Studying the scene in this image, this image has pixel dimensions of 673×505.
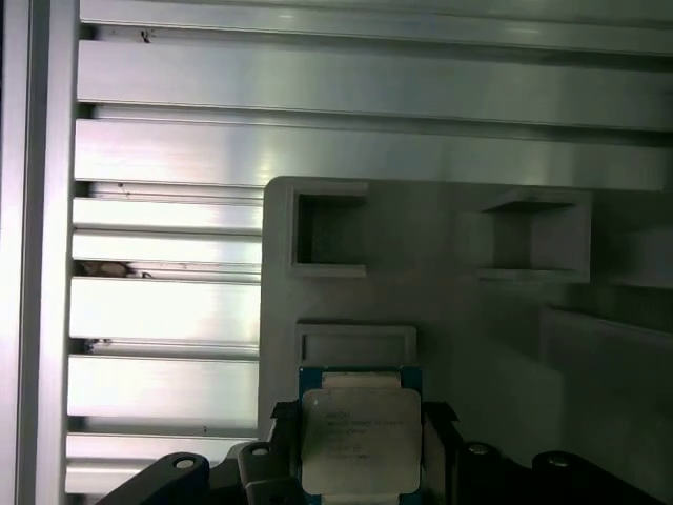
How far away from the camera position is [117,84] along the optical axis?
20.8 cm

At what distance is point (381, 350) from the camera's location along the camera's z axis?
19.6 cm

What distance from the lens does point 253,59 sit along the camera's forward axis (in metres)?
0.210

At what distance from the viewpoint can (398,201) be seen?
0.207 m

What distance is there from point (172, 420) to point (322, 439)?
107 mm

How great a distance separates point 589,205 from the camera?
17.0 centimetres

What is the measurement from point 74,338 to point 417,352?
0.175 meters

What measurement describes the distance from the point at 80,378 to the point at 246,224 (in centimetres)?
11.5

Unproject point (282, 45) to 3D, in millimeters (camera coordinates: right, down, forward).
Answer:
(-28, -108, 211)

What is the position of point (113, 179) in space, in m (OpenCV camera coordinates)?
(-0.113, -0.039, 0.209)

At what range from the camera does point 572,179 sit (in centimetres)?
21.5

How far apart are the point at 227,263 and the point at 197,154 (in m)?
0.057

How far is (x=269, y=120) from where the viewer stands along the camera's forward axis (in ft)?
0.694

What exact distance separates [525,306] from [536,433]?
0.066 m

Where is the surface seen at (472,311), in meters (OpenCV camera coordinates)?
(0.068, 0.027, 0.208)

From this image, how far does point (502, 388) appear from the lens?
0.210 m

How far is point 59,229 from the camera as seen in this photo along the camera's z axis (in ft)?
0.682

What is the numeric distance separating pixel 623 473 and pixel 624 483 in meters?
0.161
